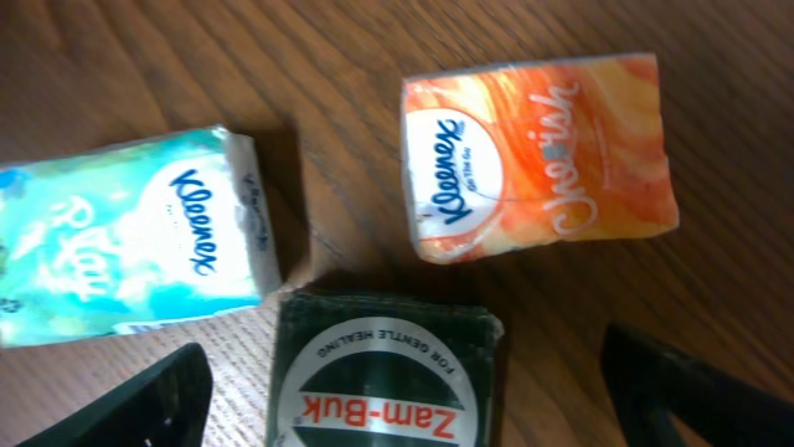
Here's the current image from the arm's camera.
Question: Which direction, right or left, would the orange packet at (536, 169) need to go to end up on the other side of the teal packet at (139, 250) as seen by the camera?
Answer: left

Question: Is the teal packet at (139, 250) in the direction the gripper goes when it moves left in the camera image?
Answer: yes

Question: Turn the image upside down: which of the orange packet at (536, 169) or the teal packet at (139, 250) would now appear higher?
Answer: the teal packet

